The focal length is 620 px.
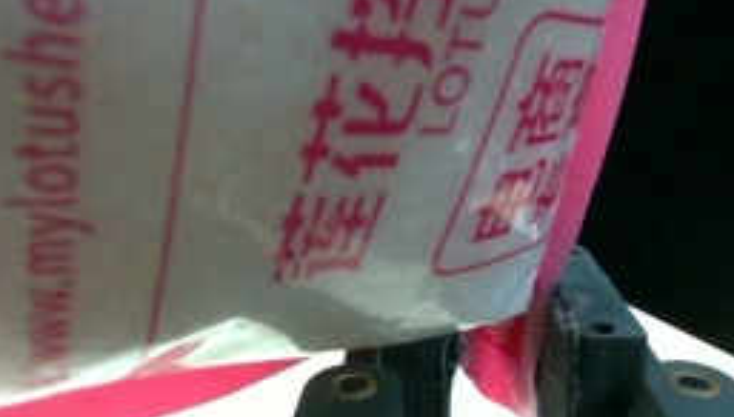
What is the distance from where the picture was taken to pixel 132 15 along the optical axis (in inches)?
1.84

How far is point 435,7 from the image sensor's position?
53mm

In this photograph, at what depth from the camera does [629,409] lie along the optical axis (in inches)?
2.77

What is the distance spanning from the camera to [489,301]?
7.7cm

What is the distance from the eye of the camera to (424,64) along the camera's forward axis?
55mm

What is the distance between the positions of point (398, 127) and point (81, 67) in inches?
1.01

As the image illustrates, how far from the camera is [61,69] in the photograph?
4.7cm

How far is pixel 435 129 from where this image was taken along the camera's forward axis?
0.059 metres

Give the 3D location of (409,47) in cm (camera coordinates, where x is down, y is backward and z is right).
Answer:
(-1.4, -5.4, 0.4)

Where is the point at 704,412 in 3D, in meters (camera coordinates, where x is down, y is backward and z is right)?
(0.021, -0.060, 0.035)

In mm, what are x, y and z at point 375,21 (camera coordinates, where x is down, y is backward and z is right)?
(-15, -52, 1)

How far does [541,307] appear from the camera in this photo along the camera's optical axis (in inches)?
3.30

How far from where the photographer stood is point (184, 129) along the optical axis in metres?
0.052
